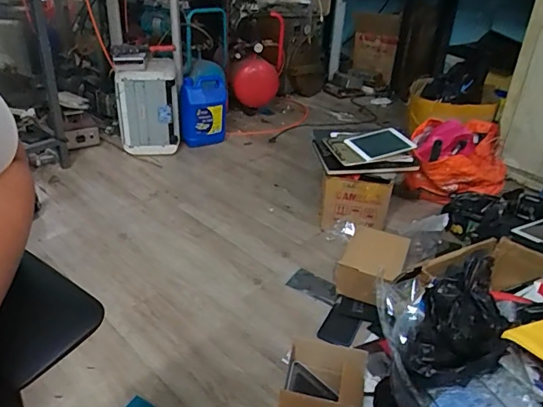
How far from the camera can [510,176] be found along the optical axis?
180.0cm

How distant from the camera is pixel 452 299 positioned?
24.93 inches

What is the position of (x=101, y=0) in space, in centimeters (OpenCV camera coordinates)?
(-82.6, -98.4, 225.7)

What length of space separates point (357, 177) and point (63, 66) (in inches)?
67.74

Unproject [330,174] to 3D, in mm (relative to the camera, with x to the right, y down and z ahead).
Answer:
(177, -88, 1443)

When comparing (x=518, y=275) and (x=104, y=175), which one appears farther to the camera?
(x=104, y=175)

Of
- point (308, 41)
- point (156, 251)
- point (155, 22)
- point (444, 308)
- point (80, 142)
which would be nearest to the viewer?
point (444, 308)

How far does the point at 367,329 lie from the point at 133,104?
1.259 m

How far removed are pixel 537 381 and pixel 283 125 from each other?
1781 mm

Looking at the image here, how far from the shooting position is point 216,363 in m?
1.065

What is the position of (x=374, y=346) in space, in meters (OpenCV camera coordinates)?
(0.242, 0.337, 1.125)

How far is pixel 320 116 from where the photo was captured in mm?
2378

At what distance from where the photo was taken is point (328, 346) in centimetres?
96.1

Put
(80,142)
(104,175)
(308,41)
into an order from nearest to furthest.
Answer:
(104,175)
(80,142)
(308,41)

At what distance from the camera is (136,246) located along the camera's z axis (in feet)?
4.657

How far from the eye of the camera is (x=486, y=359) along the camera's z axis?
582 millimetres

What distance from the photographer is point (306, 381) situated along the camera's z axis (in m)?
0.946

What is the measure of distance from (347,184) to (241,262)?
39.8cm

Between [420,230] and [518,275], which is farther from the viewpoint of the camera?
[420,230]

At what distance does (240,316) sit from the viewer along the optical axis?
1.201m

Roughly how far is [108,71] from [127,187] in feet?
2.765

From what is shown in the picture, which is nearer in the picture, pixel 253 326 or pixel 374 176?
pixel 253 326

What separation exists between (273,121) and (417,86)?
683 millimetres
